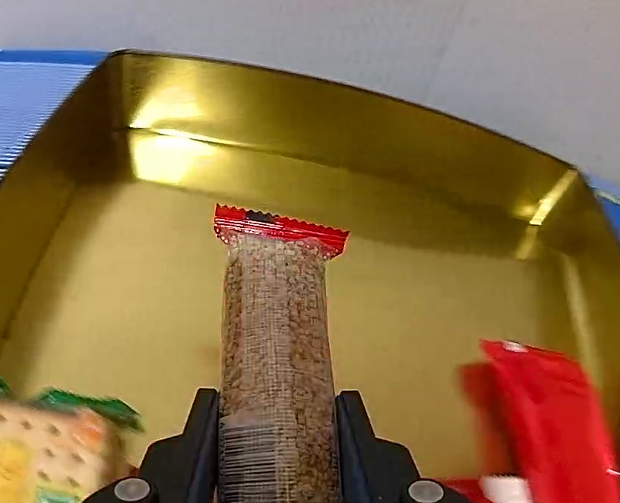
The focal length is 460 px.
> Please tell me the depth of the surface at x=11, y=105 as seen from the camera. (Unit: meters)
about 0.243 meters
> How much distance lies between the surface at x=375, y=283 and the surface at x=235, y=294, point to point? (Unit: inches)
about 4.1 inches
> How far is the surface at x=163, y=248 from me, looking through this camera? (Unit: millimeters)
about 201 millimeters
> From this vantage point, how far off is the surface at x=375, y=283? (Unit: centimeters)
about 21.6 centimeters
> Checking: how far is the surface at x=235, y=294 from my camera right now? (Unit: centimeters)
about 12.6 centimeters
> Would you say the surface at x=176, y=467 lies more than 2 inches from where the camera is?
yep
